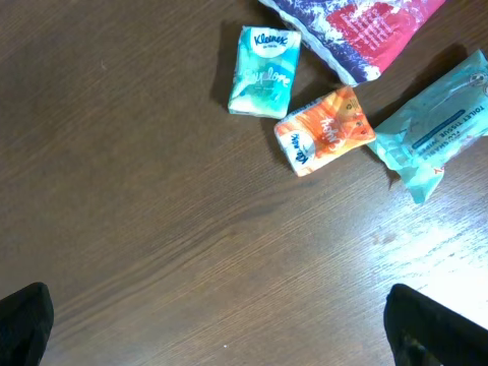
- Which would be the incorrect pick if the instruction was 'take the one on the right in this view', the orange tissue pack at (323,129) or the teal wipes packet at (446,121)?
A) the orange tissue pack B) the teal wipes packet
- A) the orange tissue pack
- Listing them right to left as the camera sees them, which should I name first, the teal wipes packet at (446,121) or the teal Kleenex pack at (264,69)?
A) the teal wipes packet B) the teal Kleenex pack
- A) the teal wipes packet
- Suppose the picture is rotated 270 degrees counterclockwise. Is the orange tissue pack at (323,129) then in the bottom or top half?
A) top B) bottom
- B) bottom
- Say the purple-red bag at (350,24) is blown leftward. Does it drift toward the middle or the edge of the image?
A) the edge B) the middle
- B) the middle
